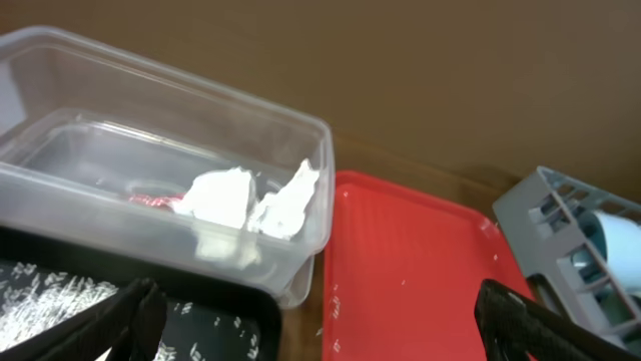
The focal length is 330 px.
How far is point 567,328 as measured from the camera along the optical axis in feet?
0.212

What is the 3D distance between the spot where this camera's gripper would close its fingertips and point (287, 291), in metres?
0.237

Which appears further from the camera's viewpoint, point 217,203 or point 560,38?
point 560,38

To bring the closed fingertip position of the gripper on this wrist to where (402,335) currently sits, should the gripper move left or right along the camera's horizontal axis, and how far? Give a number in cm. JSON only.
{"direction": "right", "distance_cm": 8.6}

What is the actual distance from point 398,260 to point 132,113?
365 mm

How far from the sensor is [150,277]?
26.6cm

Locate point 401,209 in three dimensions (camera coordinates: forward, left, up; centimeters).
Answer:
(48.7, -11.9, -4.1)

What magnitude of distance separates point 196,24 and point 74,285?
36.5 centimetres

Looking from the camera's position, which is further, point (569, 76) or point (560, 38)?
point (569, 76)

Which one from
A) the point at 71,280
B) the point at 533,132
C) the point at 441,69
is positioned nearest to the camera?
the point at 71,280

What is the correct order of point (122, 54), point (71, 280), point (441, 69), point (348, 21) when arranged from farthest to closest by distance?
point (441, 69)
point (348, 21)
point (122, 54)
point (71, 280)

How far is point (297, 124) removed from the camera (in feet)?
1.232

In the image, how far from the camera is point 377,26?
459 mm

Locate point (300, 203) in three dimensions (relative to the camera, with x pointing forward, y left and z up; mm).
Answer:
(333, 21, -22)

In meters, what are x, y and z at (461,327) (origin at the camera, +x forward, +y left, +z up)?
(0.373, -0.162, -0.168)

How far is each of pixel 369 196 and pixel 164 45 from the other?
37.5 centimetres

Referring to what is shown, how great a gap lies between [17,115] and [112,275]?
0.641ft

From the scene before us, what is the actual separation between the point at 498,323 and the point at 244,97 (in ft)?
1.093

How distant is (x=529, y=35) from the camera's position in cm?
46.5

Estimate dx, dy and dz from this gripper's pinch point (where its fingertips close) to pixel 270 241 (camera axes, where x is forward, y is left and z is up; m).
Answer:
(0.146, 0.036, -0.010)

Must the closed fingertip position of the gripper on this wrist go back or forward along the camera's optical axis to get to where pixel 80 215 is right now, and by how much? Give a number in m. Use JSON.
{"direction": "forward", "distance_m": 0.133}

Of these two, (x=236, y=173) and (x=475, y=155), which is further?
(x=475, y=155)

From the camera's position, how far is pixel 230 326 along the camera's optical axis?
0.933 ft

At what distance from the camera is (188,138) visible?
0.393 meters

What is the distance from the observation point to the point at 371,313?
13.55 inches

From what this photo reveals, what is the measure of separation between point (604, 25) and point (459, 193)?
0.313m

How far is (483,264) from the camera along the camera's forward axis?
1.527 ft
